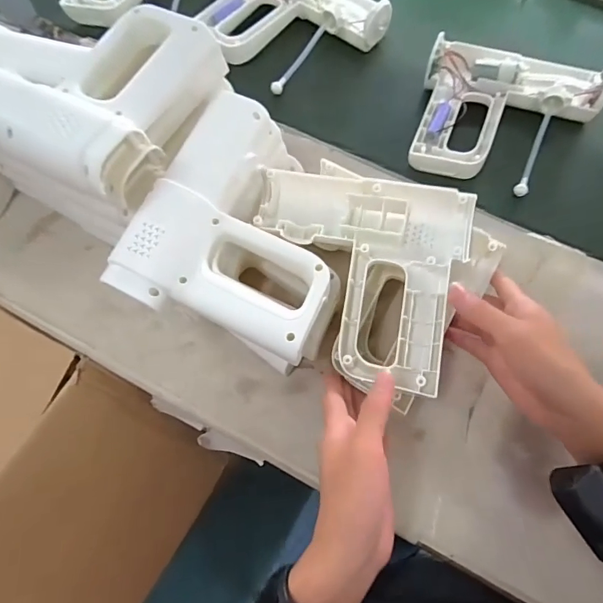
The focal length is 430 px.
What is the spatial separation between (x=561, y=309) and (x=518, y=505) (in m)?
0.20

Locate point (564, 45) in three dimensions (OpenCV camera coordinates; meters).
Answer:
(0.405, -0.390, 0.664)

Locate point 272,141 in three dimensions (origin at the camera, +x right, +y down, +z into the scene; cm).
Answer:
(-2.6, -15.5, 44.5)

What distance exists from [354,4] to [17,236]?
0.51 metres

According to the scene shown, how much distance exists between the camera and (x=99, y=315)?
1.563 feet

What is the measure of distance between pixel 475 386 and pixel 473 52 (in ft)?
1.38

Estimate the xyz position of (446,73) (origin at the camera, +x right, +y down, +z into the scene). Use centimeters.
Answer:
(18.8, -28.8, 56.4)

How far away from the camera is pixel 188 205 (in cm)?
38.0

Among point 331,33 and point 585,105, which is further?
point 331,33

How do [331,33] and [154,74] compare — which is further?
[331,33]

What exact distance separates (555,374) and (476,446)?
0.13m

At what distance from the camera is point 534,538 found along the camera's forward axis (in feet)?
1.13

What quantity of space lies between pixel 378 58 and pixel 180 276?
0.44 m

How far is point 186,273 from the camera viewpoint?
1.212 ft

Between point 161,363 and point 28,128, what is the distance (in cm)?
22.8

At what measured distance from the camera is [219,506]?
1.11 meters

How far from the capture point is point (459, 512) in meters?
0.37

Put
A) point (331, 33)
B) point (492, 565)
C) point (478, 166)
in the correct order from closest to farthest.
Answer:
point (492, 565) → point (478, 166) → point (331, 33)

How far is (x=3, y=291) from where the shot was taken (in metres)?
0.49

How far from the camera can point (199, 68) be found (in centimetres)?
42.7

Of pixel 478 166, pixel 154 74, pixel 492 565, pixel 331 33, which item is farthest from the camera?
pixel 331 33

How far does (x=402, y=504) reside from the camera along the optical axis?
37.6 centimetres

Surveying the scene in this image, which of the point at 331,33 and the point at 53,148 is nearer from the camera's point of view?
the point at 53,148
